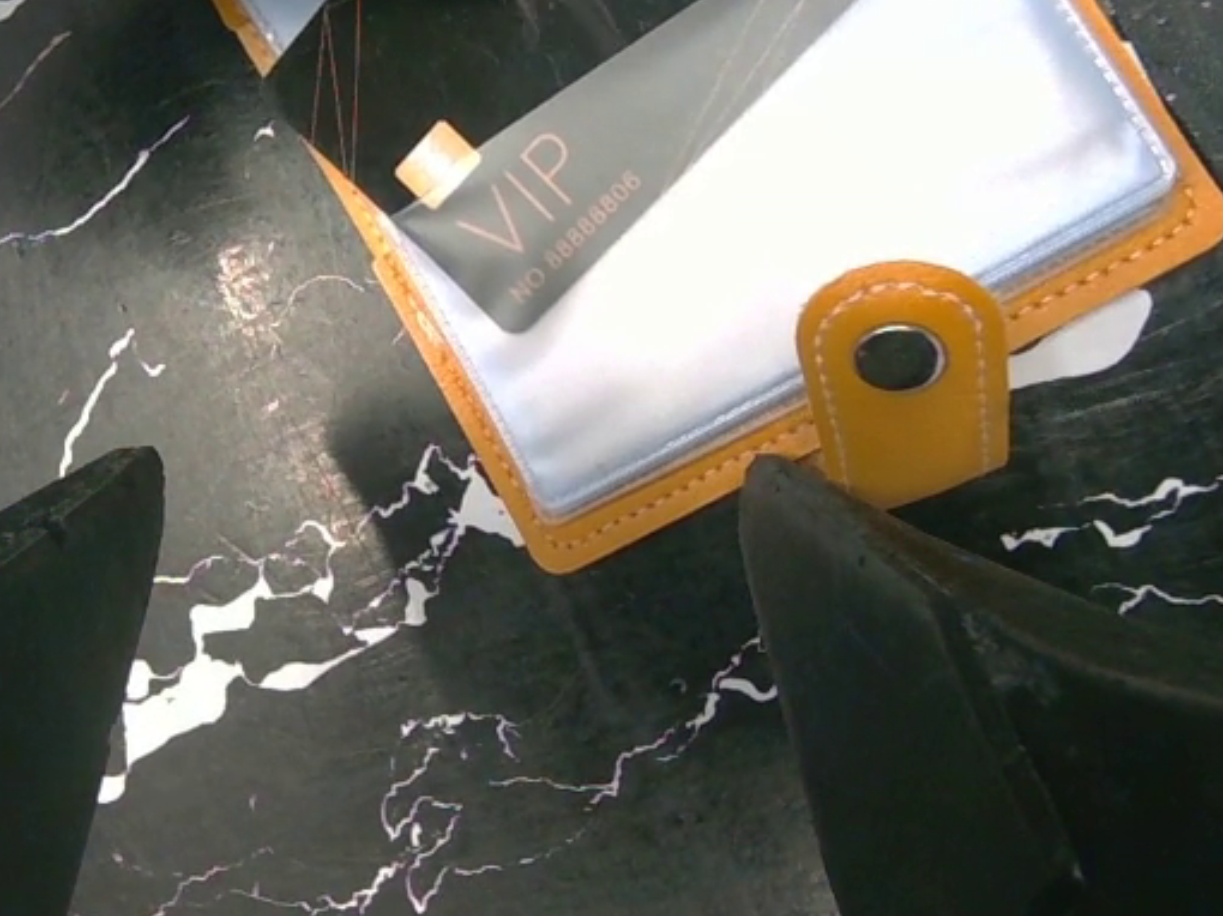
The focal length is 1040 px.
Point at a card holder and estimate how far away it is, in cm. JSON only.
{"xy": [859, 423], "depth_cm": 12.4}
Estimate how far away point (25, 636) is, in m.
0.104
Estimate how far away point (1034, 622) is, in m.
0.085
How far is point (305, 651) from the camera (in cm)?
18.0
